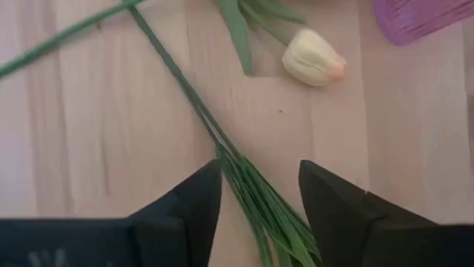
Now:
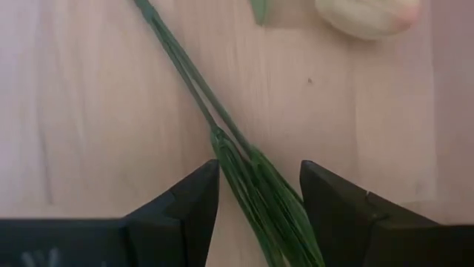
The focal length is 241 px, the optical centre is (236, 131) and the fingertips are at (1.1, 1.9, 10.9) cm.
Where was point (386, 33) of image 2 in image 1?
[327, 82]
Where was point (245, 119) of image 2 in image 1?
[237, 135]
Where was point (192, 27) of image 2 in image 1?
[202, 77]
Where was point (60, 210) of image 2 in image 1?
[113, 199]
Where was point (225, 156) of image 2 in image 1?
[224, 161]
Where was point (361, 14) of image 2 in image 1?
[308, 71]
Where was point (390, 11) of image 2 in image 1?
[325, 71]
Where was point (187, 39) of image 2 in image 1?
[199, 84]
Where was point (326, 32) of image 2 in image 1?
[291, 79]
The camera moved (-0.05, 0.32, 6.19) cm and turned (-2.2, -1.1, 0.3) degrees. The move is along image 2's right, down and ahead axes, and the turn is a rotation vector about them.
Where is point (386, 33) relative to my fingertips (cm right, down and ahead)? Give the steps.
In image 1: (327, 82)
Lens distortion: small
Corrected for the turn = (327, 82) rotated by (2.2, 1.1, -0.3) degrees = (333, 71)
Shift in x = 333 − 386 = -53 px
Pixels from centre = 333 − 236 = 97 px
Depth = (focal length × move right − pixels from centre × move ahead) ÷ shift = (241 × (-0.05) − 97 × 6.19) ÷ (-53) = (-12.05 − 600.43) ÷ (-53) = -612.48 ÷ (-53) = 11.6 cm
Right of the camera = (x − centre x) × depth ÷ focal length = (386 − 236) × 11.6 ÷ 241 = 7.2 cm
Down from the camera = (y − centre y) × depth ÷ focal length = (33 − 131) × 11.6 ÷ 241 = -4.7 cm
From the fingertips = (right, down, depth) − fingertips = (7.2, -4.7, 11.6) − (1.1, 1.9, 10.9) = (6.1, -6.6, 0.7) cm
Between the fingers? no
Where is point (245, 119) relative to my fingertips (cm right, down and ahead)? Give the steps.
In image 1: (237, 135)
Lens distortion: small
Corrected for the turn = (237, 135) rotated by (2.2, 1.1, -0.3) degrees = (242, 126)
Shift in y = 126 − 119 = 7 px, too small to triangulate
Estimated depth ≈ 12.3 cm
Right of the camera = (x − centre x) × depth ÷ focal length = (245 − 236) × 12.3 ÷ 241 = 0.5 cm
Down from the camera = (y − centre y) × depth ÷ focal length = (119 − 131) × 12.3 ÷ 241 = -0.6 cm
From the fingertips = (right, down, depth) − fingertips = (0.5, -0.6, 12.3) − (1.1, 1.9, 10.9) = (-0.6, -2.5, 1.4) cm
Between the fingers? no
